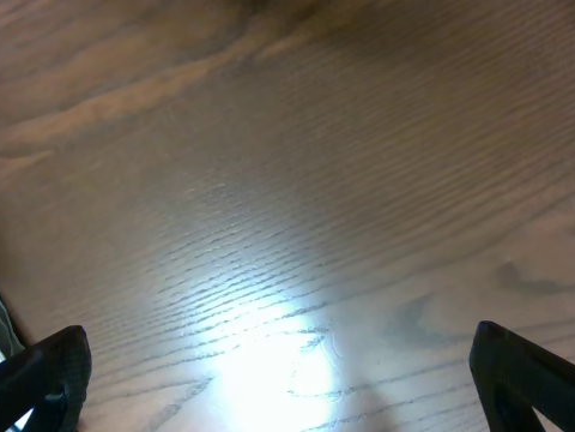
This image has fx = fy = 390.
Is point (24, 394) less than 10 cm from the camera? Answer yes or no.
Yes
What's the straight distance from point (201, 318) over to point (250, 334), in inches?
1.4 in
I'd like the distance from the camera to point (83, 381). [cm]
9.3 cm
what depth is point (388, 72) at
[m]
0.233 m
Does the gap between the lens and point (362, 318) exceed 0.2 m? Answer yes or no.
Yes
